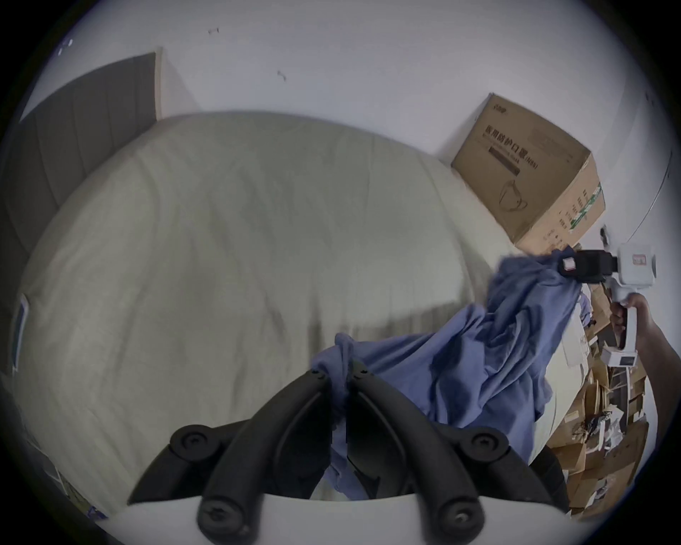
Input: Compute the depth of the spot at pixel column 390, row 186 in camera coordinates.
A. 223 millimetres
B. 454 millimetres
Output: B
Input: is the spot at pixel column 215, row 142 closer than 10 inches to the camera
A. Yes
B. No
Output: B
